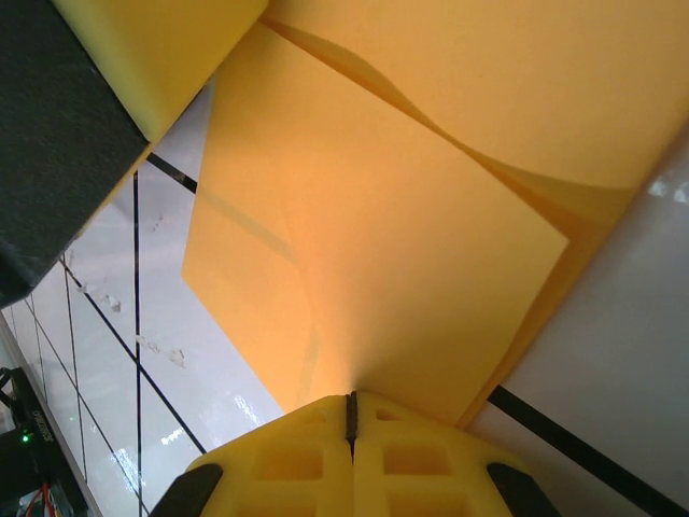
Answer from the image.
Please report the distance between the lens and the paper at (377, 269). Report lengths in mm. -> 84 millimetres
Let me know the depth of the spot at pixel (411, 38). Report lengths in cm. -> 6.9 centimetres
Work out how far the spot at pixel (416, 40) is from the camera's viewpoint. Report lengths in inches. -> 2.7 inches
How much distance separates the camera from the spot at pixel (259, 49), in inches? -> 3.7 inches
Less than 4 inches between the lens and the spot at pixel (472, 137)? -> Yes
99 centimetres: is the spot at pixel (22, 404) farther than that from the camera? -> No
